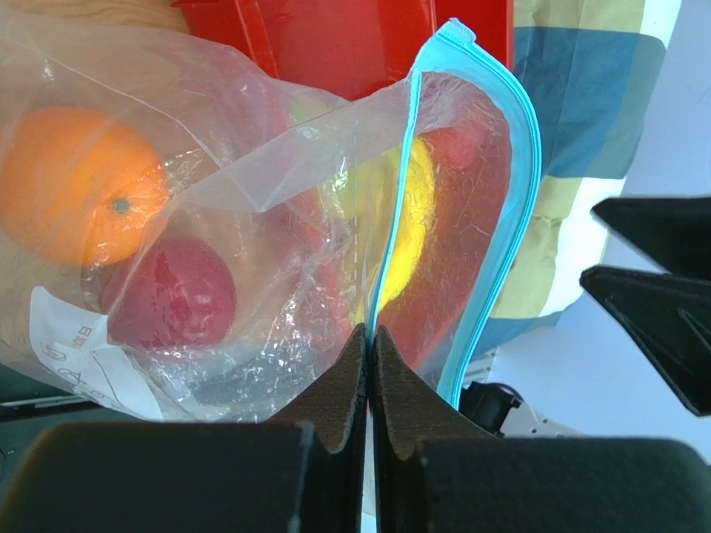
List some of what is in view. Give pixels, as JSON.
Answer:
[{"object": "apple", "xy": [171, 295]}]

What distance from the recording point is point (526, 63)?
519mm

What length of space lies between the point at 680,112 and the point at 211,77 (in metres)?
0.829

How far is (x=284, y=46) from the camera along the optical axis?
34.2 centimetres

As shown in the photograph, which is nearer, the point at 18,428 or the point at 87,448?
the point at 87,448

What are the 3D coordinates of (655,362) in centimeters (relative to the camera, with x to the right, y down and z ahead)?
(13.3, 4.2, 20.6)

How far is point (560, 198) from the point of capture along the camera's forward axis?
1.881 ft

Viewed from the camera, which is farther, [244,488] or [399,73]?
[399,73]

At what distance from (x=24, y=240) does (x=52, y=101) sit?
7.2 cm

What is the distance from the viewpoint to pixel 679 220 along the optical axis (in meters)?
0.227

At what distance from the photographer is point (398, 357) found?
0.114 m

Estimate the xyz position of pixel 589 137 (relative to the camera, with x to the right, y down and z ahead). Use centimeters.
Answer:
(26.6, -14.7, 53.6)

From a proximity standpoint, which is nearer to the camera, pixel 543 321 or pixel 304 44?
pixel 304 44

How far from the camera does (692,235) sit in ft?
0.750

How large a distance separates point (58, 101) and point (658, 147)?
0.886 meters

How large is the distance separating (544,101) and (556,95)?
0.043 ft

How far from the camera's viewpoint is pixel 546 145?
1.746 ft

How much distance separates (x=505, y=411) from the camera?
0.579 metres
